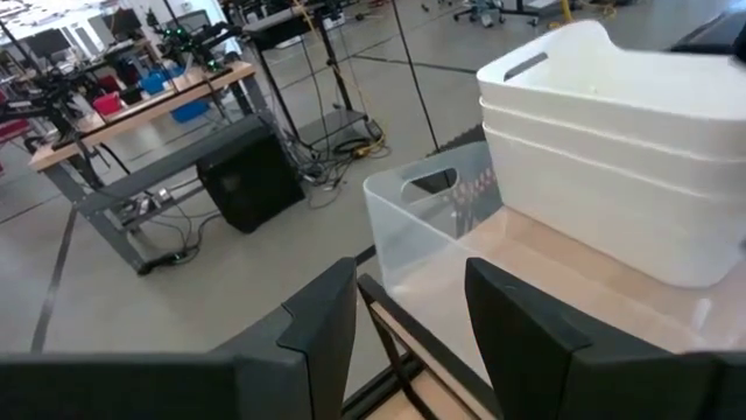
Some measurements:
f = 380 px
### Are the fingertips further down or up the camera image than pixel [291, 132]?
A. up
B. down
B. down

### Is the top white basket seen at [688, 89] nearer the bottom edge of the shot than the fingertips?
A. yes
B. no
B. no

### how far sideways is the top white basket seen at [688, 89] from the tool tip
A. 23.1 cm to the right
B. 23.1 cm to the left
A. 23.1 cm to the right

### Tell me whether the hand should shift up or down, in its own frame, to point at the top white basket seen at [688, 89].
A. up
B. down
A. up

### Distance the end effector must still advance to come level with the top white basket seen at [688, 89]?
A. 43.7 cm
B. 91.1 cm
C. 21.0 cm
C. 21.0 cm

